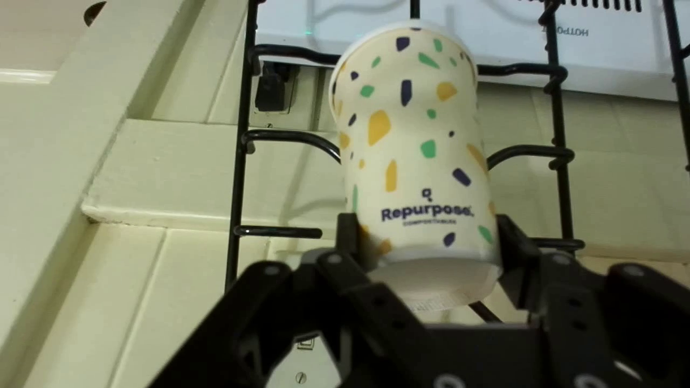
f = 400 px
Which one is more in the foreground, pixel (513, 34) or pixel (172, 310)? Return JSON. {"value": "pixel (172, 310)"}
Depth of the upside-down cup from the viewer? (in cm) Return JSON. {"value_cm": 15.5}
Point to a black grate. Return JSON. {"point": [237, 178]}
